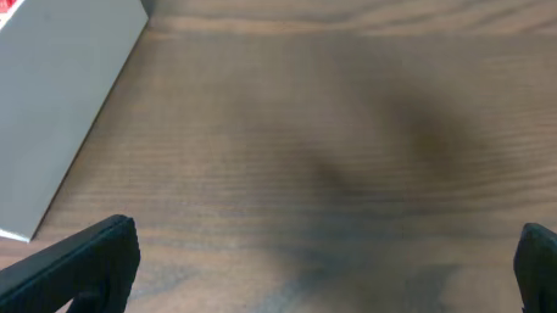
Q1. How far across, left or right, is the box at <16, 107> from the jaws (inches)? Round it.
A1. 6 inches to the left

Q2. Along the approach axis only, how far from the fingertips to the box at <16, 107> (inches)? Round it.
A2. 5 inches

